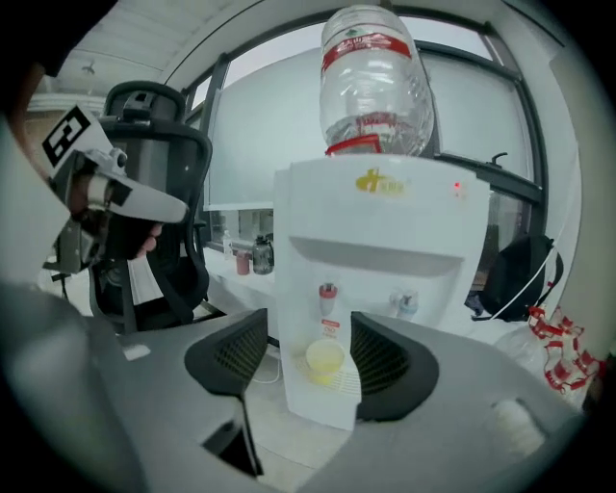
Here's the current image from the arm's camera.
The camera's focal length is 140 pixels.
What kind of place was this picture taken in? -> It looks like an office room, beside large windows with pale blinds.
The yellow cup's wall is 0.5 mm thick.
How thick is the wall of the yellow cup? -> The yellow cup's wall is 0.5 mm thick.
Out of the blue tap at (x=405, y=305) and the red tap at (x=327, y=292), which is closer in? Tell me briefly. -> Pretty sure it's the blue tap.
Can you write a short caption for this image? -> A gripper reaches toward a yellow cup at a water dispenser.
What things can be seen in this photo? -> There is a white dispenser with a large clear bottle on top, a yellow cup, an office chair, a black bag, some containers by the window, red and clear plastic items, and gripper jaws.
